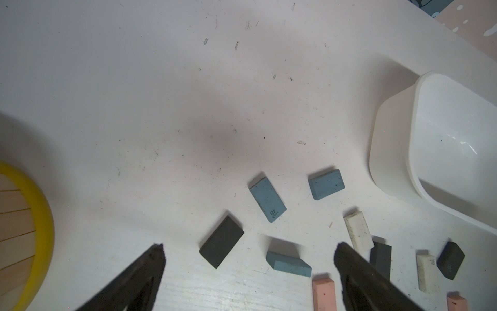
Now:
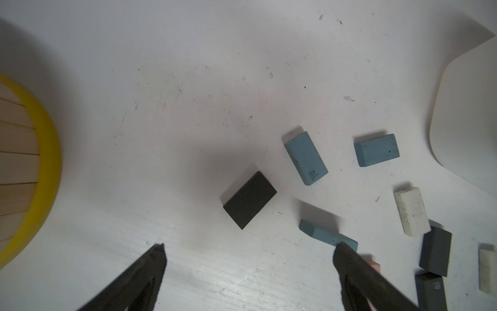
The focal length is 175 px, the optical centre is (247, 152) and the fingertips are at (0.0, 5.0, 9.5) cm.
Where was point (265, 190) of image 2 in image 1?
[234, 231]
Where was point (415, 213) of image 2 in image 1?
[360, 234]
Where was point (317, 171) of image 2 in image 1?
[277, 210]
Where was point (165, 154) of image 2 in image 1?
[146, 211]
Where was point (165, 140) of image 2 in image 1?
[146, 198]
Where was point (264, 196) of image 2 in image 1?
[234, 236]
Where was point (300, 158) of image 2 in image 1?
[262, 201]
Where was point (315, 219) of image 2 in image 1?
[279, 250]
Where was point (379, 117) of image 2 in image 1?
[328, 155]
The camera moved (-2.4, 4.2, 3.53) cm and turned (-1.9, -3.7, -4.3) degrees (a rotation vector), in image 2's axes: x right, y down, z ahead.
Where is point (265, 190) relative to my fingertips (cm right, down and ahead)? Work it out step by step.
Match in image 1: (234, 231)
Lens distortion: small, but non-square pixels can throw off triangulation
Estimated depth ≈ 15.9 cm
Right of the camera ≈ 1.7 cm
Down from the camera ≈ 3.3 cm
Offset = (right, down, depth) − fingertips = (1.7, 3.3, 15.9) − (0.0, 5.0, 9.5) = (1.7, -1.7, 6.4) cm
Would closing now pinch that exact spot? no
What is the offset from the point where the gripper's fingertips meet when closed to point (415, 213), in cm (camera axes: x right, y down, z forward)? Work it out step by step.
Match in image 1: (360, 234)
Lens distortion: small
With the camera's turn undone = (360, 234) rotated by (1.9, 3.7, 4.3) degrees = (368, 239)
Shift in x = 368 − 415 = -47 px
Pixels from centre = 368 − 247 = 121 px
Depth = (focal length × move right − pixels from centre × move ahead) ÷ shift = (175 × (-2.4) − 121 × 3.53) ÷ (-47) = (-420 − 427.13) ÷ (-47) = -847.13 ÷ (-47) = 18.0 cm
Right of the camera ≈ 17.4 cm
Down from the camera ≈ 6.0 cm
Offset = (right, down, depth) − fingertips = (17.4, 6.0, 18.0) − (0.0, 5.0, 9.5) = (17.4, 1.0, 8.5) cm
Would closing now pinch that exact spot? no
